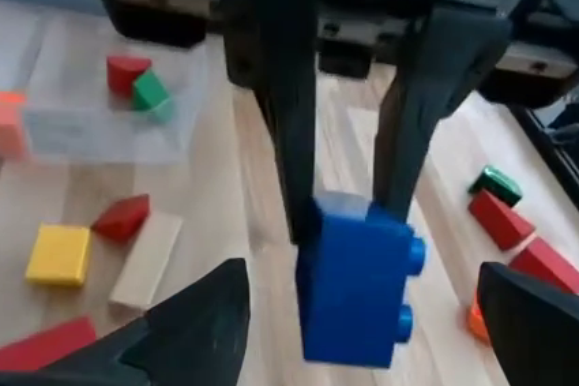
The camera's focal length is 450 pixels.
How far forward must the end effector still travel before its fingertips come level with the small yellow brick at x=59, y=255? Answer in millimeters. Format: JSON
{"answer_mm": 150}
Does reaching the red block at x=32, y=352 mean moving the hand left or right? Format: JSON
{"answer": "left"}
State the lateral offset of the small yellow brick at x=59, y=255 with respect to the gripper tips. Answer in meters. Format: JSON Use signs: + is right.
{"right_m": -0.179}
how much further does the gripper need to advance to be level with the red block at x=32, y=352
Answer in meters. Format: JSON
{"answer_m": 0.091}
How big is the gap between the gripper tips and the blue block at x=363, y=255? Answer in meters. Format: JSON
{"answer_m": 0.012}
